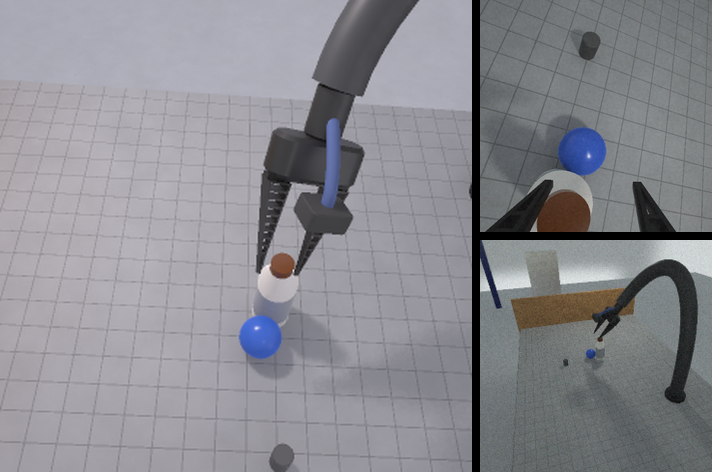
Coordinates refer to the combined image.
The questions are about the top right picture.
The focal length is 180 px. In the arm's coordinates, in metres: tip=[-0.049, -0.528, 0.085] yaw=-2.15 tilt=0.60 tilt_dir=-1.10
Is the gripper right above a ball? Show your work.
Ball: at (582, 151)
Where the gripper would land if it went straight down: (579, 178)
Error right in the picture ≈ 0.007 m
Error up in the picture ≈ 0.025 m
Picture right, in the arm's axes = (cos(yaw), sin(yaw)) = (cos(-2.15), sin(-2.15)) = (-0.547, -0.837)
Picture up, in the arm's axes = (-sin(yaw), cos(yaw)) = (0.837, -0.547)
Move = error right * picture right + error up * picture up = 0.007 * (-0.547, -0.837) + 0.025 * (0.837, -0.547) = (0.017, -0.020) m
Target = tip + move = (-0.049, -0.528) + (0.017, -0.020) = (-0.032, -0.548) m
Length of the move = sqrt(0.017^2 + (-0.020)^2) = 0.026 m
Lined up (within 0.02 m)? 0.026 >= 0.02, so no
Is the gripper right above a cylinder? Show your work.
Cylinder: at (589, 45)
Where the gripper would land if it went straight down: (579, 178)
Error right in the picture ≈ 0.012 m
Error up in the picture ≈ 0.170 m
Picture right, in the arm's axes = (cos(yaw), sin(yaw)) = (cos(-2.15), sin(-2.15)) = (-0.547, -0.837)
Picture up, in the arm's axes = (-sin(yaw), cos(yaw)) = (0.837, -0.547)
Move = error right * picture right + error up * picture up = 0.012 * (-0.547, -0.837) + 0.170 * (0.837, -0.547) = (0.136, -0.103) m
Target = tip + move = (-0.049, -0.528) + (0.136, -0.103) = (0.087, -0.631) m
Length of the move = sqrt(0.136^2 + (-0.103)^2) = 0.171 m
Lined up (within 0.02 m)? 0.171 >= 0.02, so no
